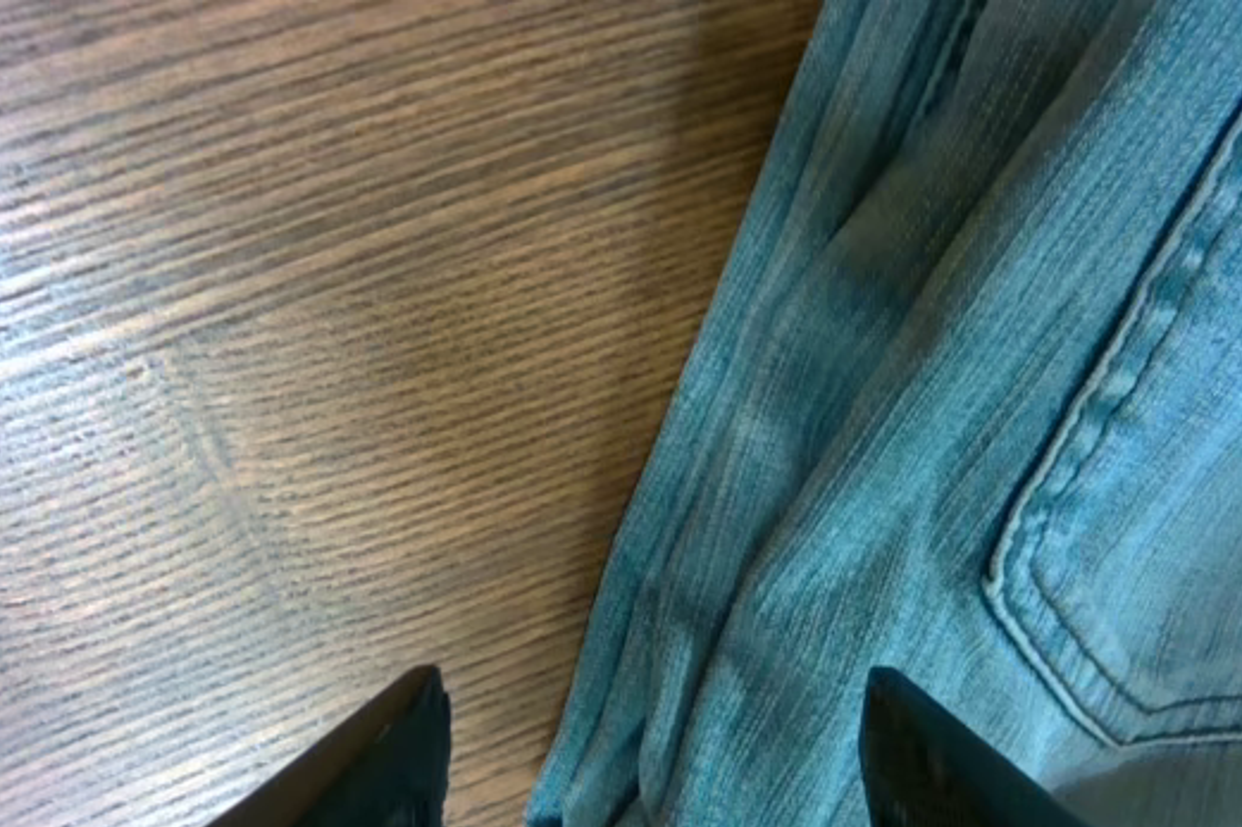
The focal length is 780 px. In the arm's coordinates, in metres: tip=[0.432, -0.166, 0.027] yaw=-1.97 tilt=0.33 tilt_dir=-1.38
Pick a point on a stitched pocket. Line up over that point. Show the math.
Stitched pocket: at (1202, 587)
Going straight down, the gripper lands at: (595, 577)
Offset right in the image ≈ 0.123 m
Offset up in the image ≈ -0.013 m
Image right, in the arm's axes = (cos(yaw), sin(yaw)) = (cos(-1.97), sin(-1.97)) = (-0.389, -0.921)
Image up, in the arm's axes = (-sin(yaw), cos(yaw)) = (0.921, -0.389)
Move = offset right * image right + offset up * image up = 0.123 * (-0.389, -0.921) + (-0.013) * (0.921, -0.389) = (-0.060, -0.108) m
New position = tip + move = (0.432, -0.166) + (-0.060, -0.108) = (0.372, -0.274) m
Length of the move = sqrt((-0.060)^2 + (-0.108)^2) = 0.124 m
Already lined up (within 0.02 m)? 0.124 >= 0.02, so no
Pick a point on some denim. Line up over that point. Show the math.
Denim: at (1033, 473)
Going straight down, the gripper lands at: (595, 577)
Offset right in the image ≈ 0.070 m
Offset up in the image ≈ 0.017 m
Image right, in the arm's axes = (cos(yaw), sin(yaw)) = (cos(-1.97), sin(-1.97)) = (-0.389, -0.921)
Image up, in the arm's axes = (-sin(yaw), cos(yaw)) = (0.921, -0.389)
Move = offset right * image right + offset up * image up = 0.070 * (-0.389, -0.921) + 0.017 * (0.921, -0.389) = (-0.012, -0.071) m
New position = tip + move = (0.432, -0.166) + (-0.012, -0.071) = (0.420, -0.237) m
Length of the move = sqrt((-0.012)^2 + (-0.071)^2) = 0.072 m
Already lined up (within 0.02 m)? 0.072 >= 0.02, so no
